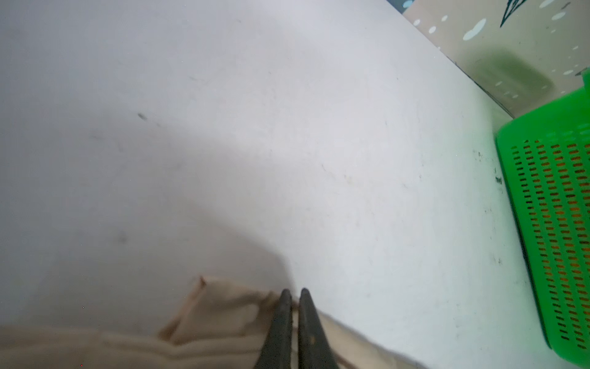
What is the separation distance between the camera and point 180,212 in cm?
8.3

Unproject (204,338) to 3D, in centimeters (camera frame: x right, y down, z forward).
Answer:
(-3.4, 5.7, 7.9)

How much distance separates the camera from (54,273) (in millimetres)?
63

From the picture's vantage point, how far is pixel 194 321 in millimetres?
78

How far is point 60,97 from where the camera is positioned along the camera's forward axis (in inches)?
2.77

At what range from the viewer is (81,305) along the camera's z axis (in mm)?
65

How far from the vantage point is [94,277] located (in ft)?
0.220

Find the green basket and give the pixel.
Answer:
(549,191)

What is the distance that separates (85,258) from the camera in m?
0.067

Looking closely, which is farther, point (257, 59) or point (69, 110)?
point (257, 59)

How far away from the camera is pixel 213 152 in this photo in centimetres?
9.4

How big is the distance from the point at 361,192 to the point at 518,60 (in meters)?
0.431

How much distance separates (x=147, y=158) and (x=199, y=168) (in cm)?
1.9

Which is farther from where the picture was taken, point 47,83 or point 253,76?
point 253,76

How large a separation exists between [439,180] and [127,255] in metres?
0.238

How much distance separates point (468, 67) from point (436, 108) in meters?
0.217

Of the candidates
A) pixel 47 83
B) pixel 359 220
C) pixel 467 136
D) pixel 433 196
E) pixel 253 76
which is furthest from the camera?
pixel 467 136

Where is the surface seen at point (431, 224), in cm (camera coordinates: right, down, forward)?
(11.8, 3.5, 17.8)
